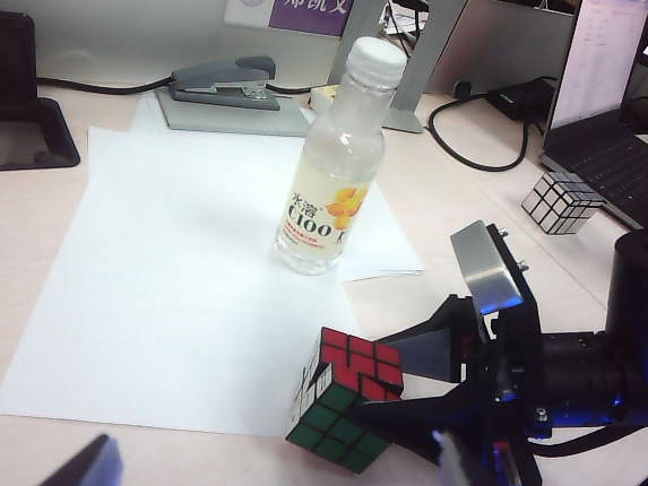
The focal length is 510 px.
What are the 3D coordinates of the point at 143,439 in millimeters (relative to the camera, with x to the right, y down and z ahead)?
(-110, 120, 317)

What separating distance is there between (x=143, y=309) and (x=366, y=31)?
49.5cm

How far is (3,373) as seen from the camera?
0.318m

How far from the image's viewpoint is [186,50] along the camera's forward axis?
23.86 inches

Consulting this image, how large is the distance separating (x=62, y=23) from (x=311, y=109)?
0.307 metres

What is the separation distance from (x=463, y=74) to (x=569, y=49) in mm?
190

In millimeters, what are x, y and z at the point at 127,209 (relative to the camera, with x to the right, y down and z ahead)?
(-173, -29, 452)

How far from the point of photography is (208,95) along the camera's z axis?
612mm

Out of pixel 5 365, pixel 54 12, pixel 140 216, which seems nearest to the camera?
pixel 5 365

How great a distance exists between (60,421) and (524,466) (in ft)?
0.861

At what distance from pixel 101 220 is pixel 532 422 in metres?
0.356

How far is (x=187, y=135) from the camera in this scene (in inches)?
22.14

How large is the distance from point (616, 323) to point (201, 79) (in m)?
0.495

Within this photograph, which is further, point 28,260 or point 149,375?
point 28,260

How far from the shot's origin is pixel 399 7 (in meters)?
1.039

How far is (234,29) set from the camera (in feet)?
2.016

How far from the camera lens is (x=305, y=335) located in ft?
1.357

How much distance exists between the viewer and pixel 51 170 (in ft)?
1.501

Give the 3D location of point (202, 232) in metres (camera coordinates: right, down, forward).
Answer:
(-0.109, -0.010, 0.462)

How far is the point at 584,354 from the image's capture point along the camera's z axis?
0.990 feet

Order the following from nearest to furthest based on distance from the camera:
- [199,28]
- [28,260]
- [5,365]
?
[5,365], [28,260], [199,28]

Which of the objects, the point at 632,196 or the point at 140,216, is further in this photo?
the point at 632,196
